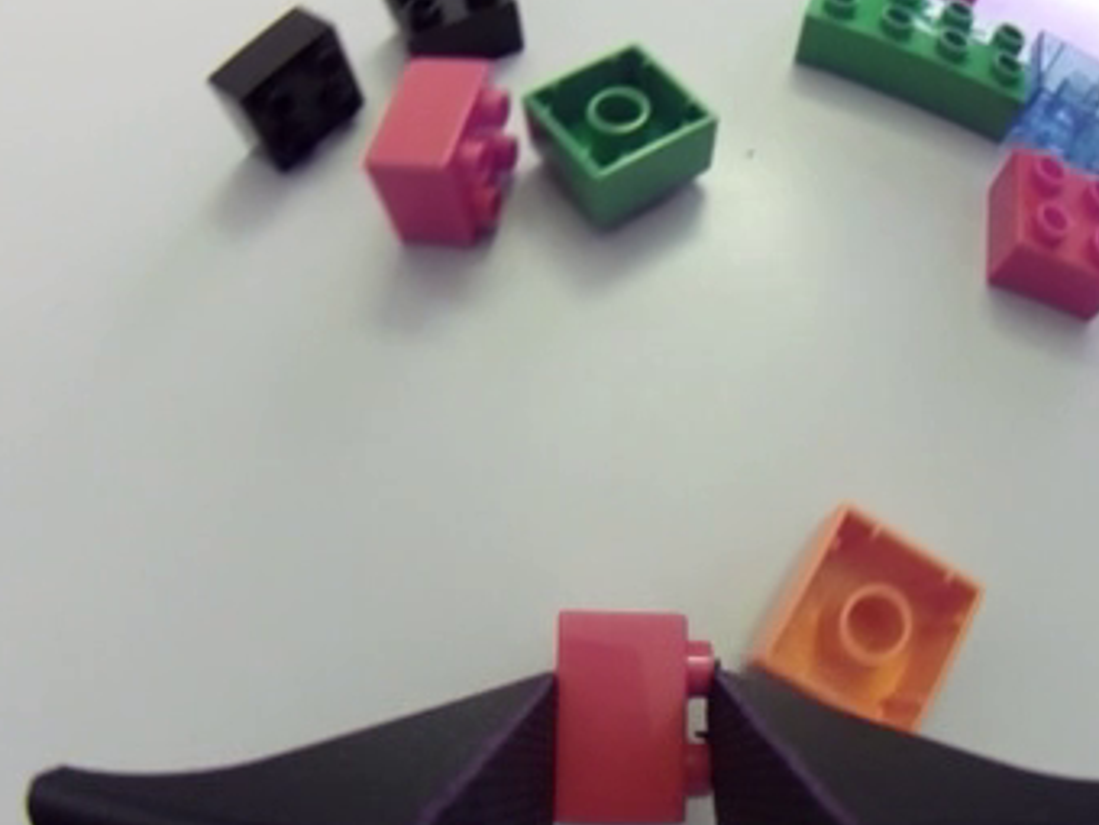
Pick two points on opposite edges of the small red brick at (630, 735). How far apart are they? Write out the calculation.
Actual span ~ 3.6 cm
Edge pixels: (628, 823), (635, 613)
Apparent span = sqrt((635 - 628)**2 + (823 - 613)**2) = 210 px
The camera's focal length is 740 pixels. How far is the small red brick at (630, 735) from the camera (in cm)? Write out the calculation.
Distance from the camera = focal length * actual span / apparent span = 740 * 3.6 / 210 = 12.7 cm
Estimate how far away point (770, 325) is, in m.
0.155
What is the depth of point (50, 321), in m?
0.160
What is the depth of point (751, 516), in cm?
14.5
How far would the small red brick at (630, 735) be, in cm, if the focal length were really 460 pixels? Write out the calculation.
Distance from the camera = focal length * actual span / apparent span = 460 * 3.6 / 210 = 7.9 cm
